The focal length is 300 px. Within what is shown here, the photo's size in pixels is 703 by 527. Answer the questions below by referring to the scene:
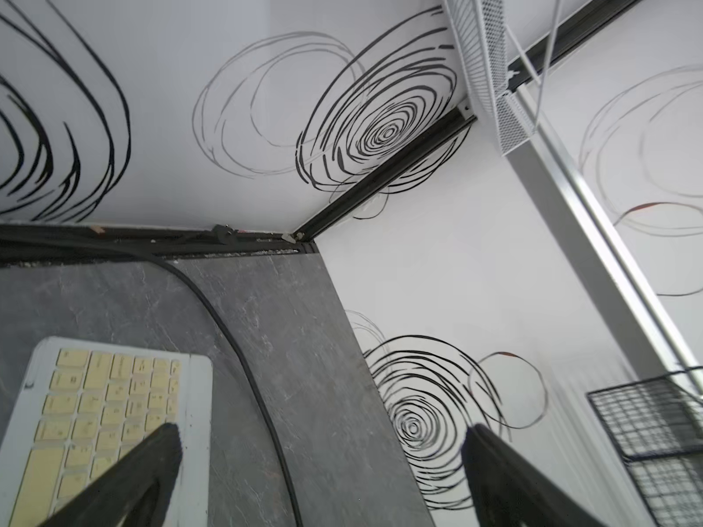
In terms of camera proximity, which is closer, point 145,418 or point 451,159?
point 145,418

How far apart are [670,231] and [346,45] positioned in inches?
18.37

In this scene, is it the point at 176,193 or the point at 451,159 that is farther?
the point at 451,159

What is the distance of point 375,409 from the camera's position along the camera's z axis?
53.8 centimetres

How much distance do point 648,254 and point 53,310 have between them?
67.9cm

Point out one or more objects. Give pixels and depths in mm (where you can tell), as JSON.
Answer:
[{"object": "yellow-keyed keyboard", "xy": [102, 401], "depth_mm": 225}, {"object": "black cord", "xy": [243, 355]}]

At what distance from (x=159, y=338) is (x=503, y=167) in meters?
0.554

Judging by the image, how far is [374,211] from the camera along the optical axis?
62.3 cm

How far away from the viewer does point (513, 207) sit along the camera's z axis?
0.517 m

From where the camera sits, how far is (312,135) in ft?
1.273

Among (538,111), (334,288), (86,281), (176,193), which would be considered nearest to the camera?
(86,281)

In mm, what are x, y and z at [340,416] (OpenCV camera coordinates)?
(-19, 223, 456)

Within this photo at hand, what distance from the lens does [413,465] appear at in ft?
1.840

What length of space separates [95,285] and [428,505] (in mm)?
618

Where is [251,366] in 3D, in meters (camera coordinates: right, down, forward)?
(-0.128, 0.122, 0.359)

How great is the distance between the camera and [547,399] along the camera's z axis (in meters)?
0.514

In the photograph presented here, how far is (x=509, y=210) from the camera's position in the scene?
521 millimetres

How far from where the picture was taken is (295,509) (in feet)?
1.057
